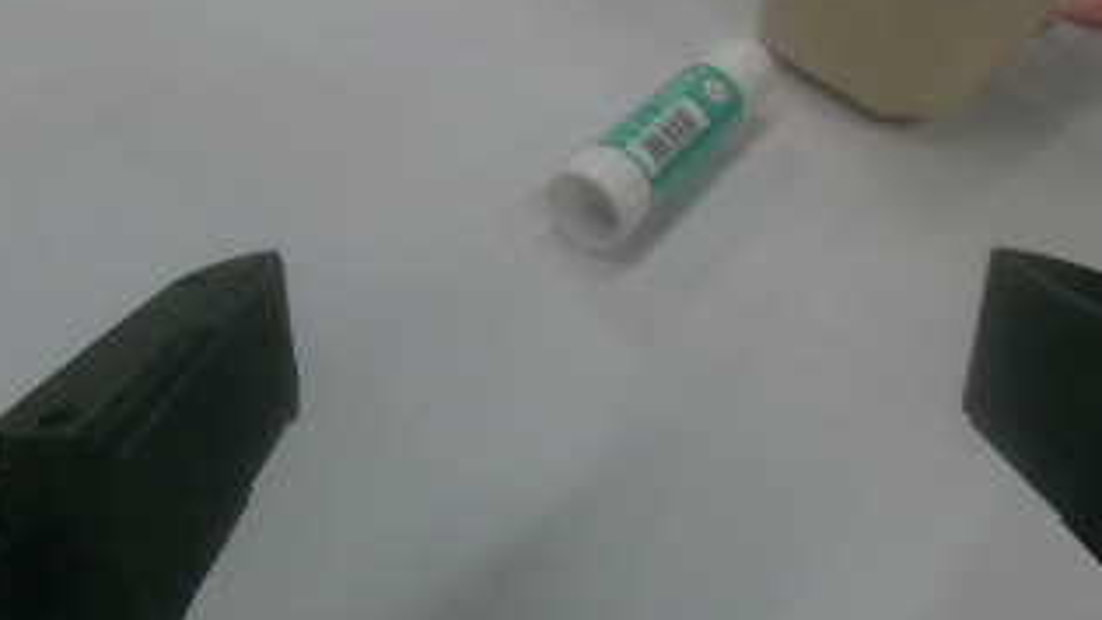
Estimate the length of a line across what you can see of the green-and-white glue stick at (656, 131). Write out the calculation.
Physical size ≈ 2.2 cm
Edge pixels: (637, 112), (691, 167)
Size in pixels = sqrt((691 - 637)^2 + (167 - 112)^2) = 77 px
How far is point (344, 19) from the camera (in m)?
0.285
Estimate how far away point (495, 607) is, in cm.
14.0
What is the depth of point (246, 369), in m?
0.078
